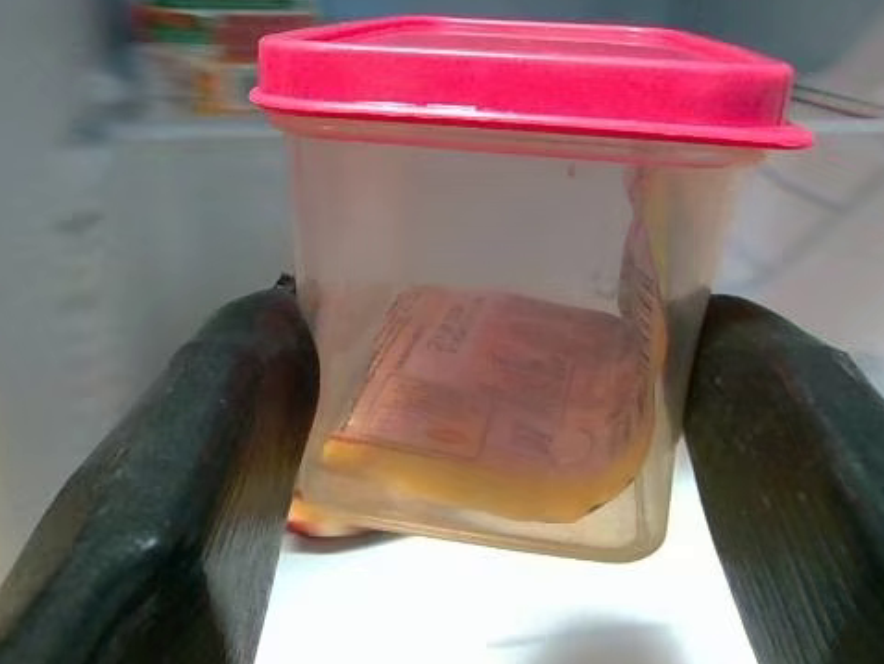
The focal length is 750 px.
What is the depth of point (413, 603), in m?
0.32
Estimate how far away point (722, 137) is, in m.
0.07
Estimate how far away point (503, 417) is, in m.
0.10
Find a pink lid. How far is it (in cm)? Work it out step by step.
Position in the image: (614, 82)
Edges: (262, 58), (788, 93)
Apparent size = √((788 − 262)² + (93 − 58)²) = 527 px
True size ≈ 5.5 cm
Depth = focal length × true size ÷ apparent size = 750 × 5.5 ÷ 527 = 7.8 cm
